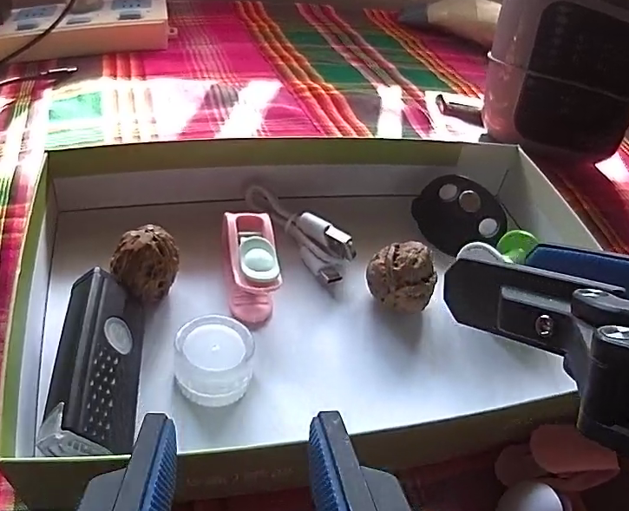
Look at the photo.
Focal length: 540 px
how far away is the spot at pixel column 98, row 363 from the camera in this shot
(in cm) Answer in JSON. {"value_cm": 14.8}
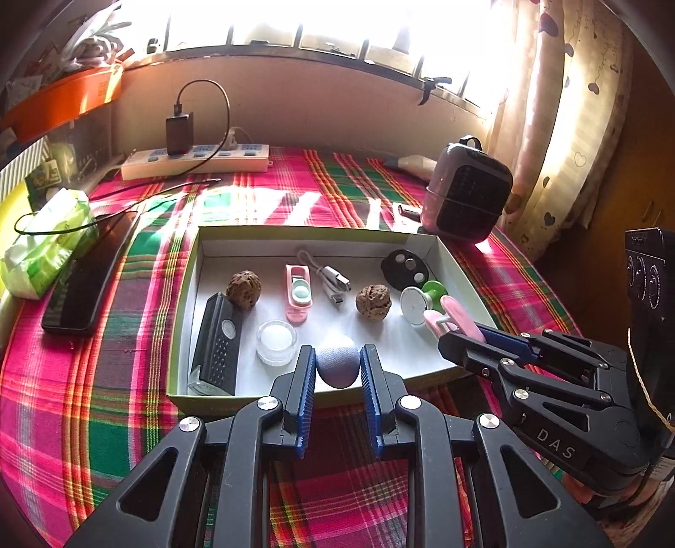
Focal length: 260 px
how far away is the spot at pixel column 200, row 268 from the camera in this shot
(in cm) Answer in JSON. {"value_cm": 20.1}
